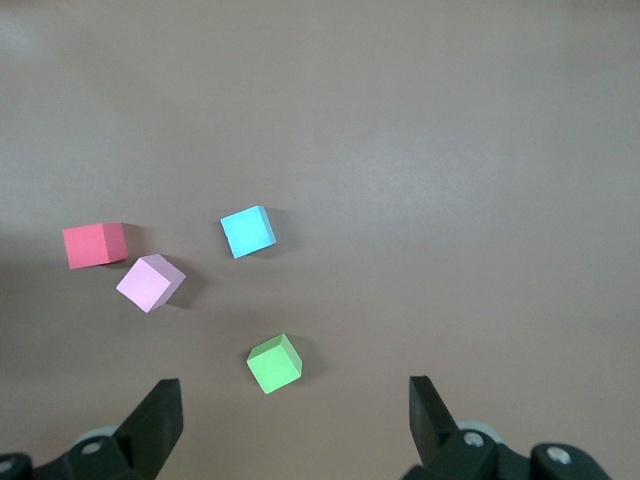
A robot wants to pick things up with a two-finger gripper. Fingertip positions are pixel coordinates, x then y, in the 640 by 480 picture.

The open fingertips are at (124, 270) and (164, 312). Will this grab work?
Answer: Yes

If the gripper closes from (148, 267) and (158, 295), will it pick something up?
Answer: No

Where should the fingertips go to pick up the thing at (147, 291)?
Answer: [[145, 253], [161, 309]]

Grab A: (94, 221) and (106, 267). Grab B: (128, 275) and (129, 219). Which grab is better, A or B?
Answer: A

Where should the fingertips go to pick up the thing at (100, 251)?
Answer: [[93, 272], [103, 216]]

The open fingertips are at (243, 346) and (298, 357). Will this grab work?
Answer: No

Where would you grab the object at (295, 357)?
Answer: [[259, 338], [290, 384]]

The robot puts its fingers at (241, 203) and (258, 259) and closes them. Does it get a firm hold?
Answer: Yes

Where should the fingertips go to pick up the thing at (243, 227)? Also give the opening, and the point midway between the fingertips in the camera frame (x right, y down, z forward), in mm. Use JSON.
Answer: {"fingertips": [[240, 208], [261, 253]], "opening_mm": 75, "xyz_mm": [-110, -16, 593]}

